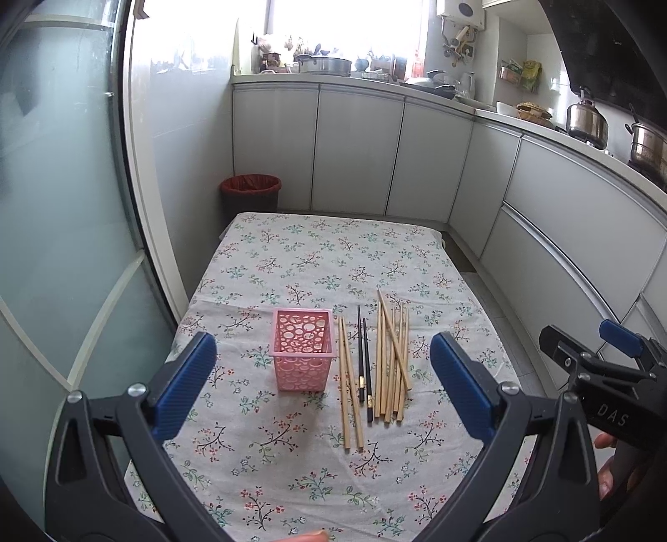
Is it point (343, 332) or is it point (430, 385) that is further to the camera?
point (343, 332)

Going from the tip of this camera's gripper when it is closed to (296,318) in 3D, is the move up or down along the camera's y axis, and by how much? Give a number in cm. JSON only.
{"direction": "down", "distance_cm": 3.8}

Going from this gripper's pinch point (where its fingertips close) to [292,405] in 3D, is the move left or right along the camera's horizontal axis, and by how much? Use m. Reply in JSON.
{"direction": "left", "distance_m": 0.041}

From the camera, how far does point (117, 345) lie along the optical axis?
0.872 feet

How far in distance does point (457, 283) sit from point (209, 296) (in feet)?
1.807

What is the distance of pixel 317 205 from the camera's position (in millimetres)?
1290

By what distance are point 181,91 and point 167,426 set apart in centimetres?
79.0

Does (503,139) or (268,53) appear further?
(268,53)

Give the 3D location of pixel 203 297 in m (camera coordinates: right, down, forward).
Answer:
(-0.229, 0.066, 0.455)

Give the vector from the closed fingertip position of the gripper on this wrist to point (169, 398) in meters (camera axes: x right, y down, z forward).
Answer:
(-0.050, 0.010, -0.066)

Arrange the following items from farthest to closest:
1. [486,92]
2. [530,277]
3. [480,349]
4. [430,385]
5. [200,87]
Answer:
1. [486,92]
2. [530,277]
3. [200,87]
4. [480,349]
5. [430,385]

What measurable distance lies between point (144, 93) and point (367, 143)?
1025 mm

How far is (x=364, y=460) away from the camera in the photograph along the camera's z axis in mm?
249

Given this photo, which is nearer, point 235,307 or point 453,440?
point 453,440

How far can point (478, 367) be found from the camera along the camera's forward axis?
3.07 inches

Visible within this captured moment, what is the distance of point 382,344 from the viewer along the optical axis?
0.406 m

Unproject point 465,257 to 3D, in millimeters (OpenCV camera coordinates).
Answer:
(777, -31, 1236)

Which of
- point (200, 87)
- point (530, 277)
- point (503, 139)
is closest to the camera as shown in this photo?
point (200, 87)

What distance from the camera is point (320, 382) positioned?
30.9cm

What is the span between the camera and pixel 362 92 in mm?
956

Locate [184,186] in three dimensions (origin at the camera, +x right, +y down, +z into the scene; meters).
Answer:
(-0.420, -0.233, 0.681)

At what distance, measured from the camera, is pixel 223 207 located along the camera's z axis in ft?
3.404

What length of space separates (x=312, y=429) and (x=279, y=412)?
0.050 meters

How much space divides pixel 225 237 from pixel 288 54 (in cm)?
141.5

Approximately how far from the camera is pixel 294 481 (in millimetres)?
221

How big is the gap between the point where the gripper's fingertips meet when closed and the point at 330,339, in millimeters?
175

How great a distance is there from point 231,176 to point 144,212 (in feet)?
2.911
